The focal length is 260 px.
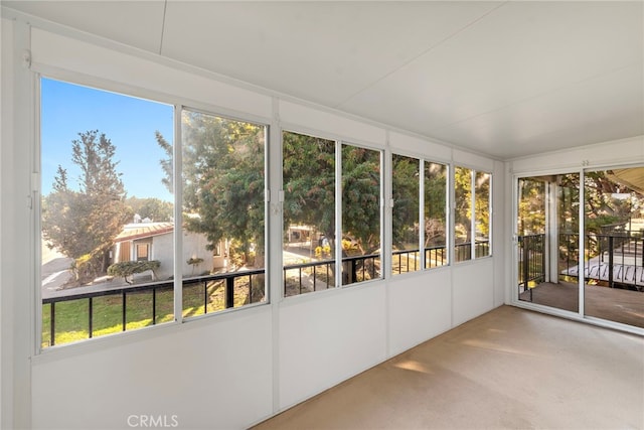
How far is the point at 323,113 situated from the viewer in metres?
2.21

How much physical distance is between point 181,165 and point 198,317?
954 millimetres

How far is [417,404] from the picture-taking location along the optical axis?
2002mm

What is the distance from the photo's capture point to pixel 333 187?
2330 millimetres

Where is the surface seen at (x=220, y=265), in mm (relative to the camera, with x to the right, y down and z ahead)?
(-696, 346, 1786)

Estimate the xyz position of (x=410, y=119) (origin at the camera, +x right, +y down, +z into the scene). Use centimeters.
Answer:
(85, -92, 249)

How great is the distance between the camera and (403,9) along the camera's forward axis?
1.12 metres

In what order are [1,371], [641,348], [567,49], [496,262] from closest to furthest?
1. [1,371]
2. [567,49]
3. [641,348]
4. [496,262]

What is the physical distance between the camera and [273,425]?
1794mm

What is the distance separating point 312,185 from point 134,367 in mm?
1635

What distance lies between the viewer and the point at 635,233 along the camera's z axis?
326 cm

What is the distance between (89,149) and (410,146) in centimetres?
271

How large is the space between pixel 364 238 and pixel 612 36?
1975 mm

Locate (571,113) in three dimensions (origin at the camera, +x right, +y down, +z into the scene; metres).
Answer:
(2.20, -0.90, 2.29)

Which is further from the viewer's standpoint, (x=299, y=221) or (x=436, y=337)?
(x=436, y=337)

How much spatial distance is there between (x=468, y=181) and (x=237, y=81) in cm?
332

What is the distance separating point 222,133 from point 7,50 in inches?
38.0

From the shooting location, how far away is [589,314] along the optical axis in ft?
11.5

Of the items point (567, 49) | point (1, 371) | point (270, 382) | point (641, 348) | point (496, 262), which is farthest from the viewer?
point (496, 262)

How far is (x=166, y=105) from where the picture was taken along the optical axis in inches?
61.7

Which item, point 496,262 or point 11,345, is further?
point 496,262

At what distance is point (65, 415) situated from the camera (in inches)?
49.1

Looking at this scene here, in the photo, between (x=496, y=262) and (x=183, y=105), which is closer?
(x=183, y=105)
